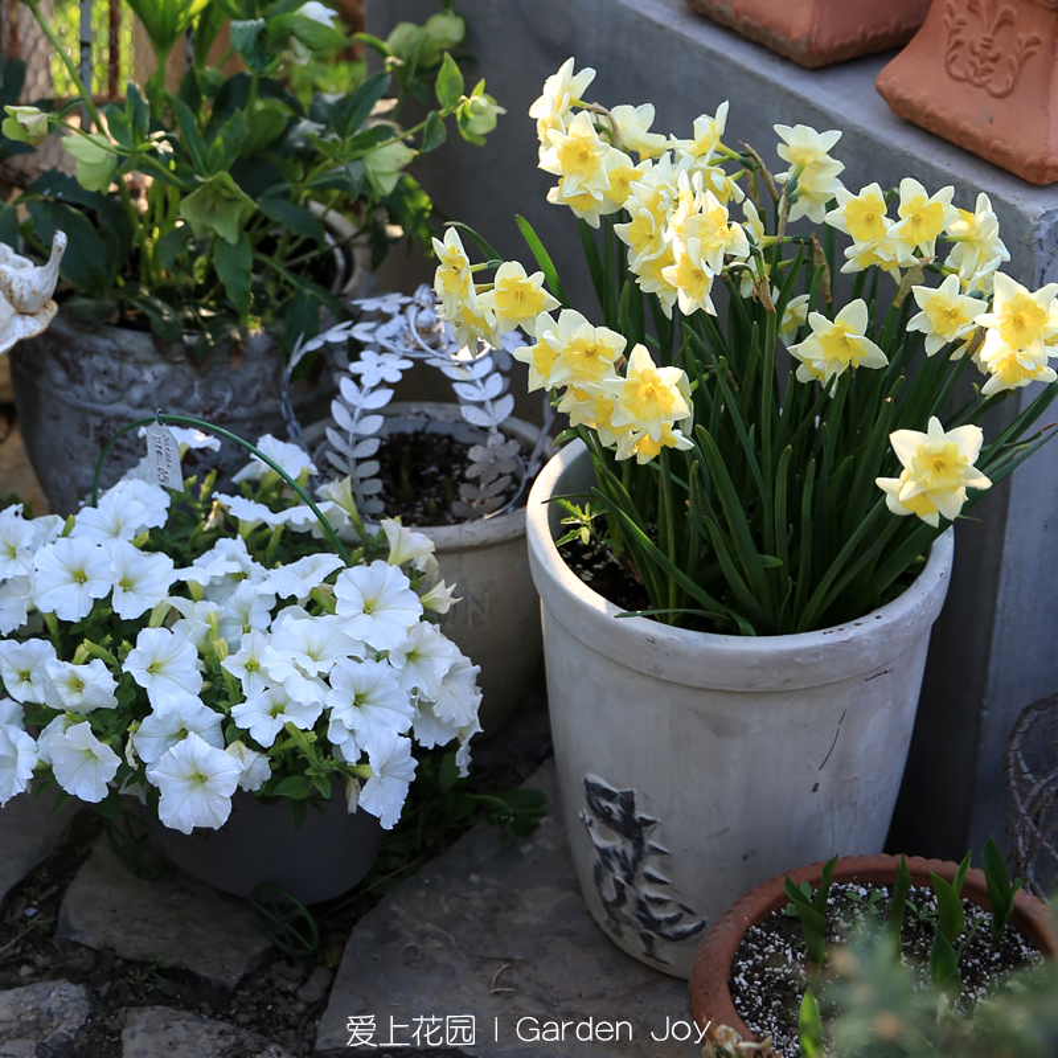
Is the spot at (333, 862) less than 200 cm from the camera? Yes
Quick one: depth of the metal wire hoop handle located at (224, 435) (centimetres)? Around 131.2 cm.
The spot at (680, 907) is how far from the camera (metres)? About 1.219 m from the camera.
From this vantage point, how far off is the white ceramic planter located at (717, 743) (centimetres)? Approximately 113.2 cm.
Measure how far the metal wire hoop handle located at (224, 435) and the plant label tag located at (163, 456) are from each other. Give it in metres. Estimated: 0.051 m.
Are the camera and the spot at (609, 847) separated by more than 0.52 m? Yes
